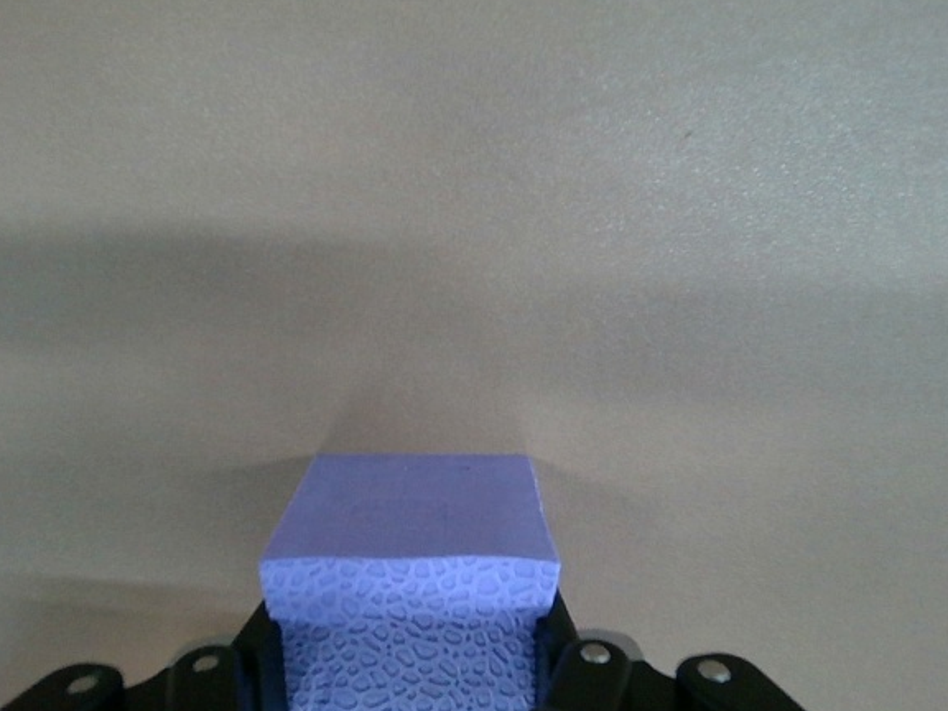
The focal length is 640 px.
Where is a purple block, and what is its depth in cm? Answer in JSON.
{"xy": [412, 566], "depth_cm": 12.3}
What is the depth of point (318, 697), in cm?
12.8
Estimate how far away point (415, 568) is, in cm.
12.4
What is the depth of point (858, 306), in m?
0.17
